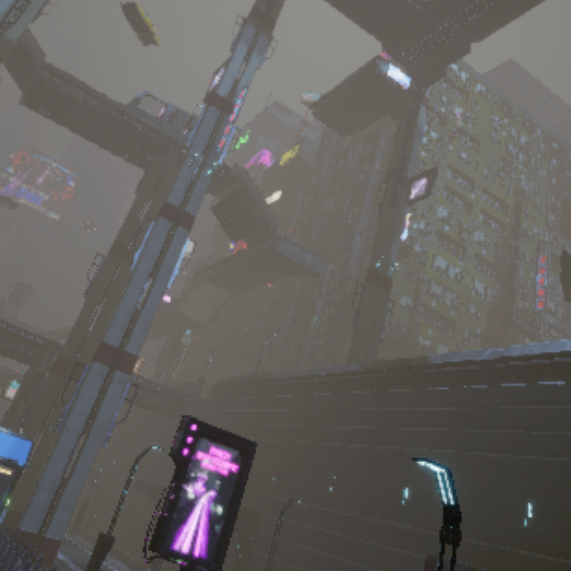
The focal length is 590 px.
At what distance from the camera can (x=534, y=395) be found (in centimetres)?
2491

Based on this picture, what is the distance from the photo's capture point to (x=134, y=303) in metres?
34.7

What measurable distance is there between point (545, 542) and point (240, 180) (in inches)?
1520

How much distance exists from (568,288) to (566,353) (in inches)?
618

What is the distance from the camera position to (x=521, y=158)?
76136 millimetres

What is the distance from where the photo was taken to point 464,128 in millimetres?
70883

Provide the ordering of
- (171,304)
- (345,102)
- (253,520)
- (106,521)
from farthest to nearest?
(171,304), (106,521), (345,102), (253,520)

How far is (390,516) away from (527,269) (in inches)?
1889

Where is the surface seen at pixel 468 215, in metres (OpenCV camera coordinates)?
(21.28, -8.54, 68.13)

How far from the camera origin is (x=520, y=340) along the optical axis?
6876cm

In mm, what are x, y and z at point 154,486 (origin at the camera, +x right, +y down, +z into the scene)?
(-9479, 13987, 47335)

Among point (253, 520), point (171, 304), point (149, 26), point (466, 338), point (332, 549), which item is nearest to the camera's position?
point (332, 549)

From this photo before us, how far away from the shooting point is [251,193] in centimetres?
5361

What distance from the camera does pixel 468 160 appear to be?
70.3 m

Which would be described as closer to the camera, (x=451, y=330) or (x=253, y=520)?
(x=253, y=520)

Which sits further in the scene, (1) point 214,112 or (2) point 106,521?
(2) point 106,521

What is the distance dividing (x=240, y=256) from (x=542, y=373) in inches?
1582

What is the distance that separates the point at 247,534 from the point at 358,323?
1466 centimetres

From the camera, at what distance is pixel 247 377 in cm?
4940

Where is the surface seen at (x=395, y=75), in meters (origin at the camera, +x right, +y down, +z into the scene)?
(10.02, -19.23, 50.85)

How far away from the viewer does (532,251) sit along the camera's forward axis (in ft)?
232

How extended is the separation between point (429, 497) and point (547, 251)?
55.8 metres
